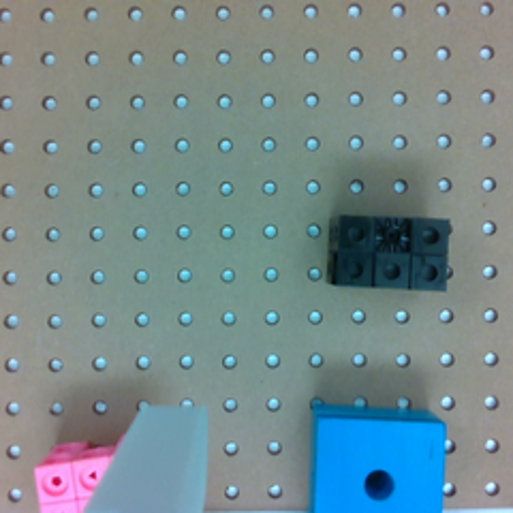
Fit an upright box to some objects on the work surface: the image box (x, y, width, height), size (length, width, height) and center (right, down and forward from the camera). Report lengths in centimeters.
black block: [329, 216, 45, 36], [2.0, 1.7, 3.9], [5.1, -1.2, 36.6] cm
pink block: [49, 440, 43, 17], [2.1, 0.5, 1.9], [-10.6, 11.0, 37.3] cm

